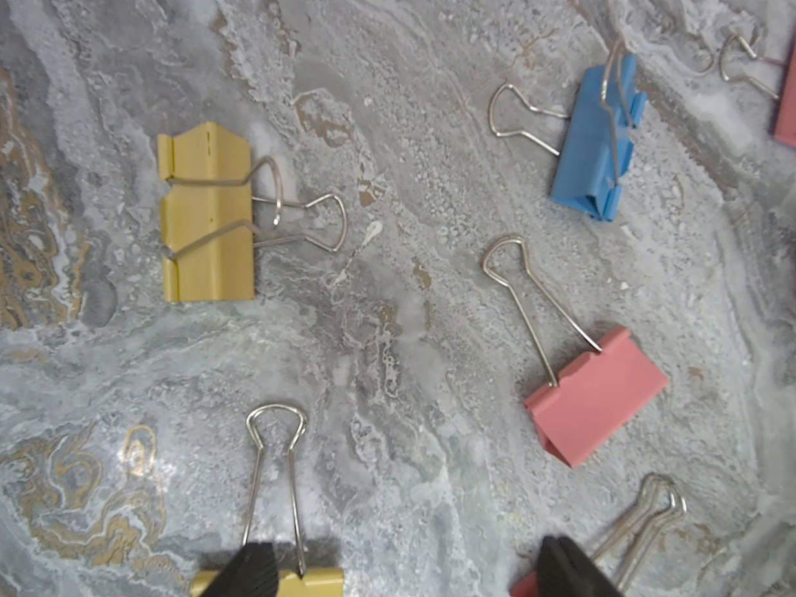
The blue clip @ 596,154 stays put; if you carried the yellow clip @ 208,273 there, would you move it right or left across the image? right
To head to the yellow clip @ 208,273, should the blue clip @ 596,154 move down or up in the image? down
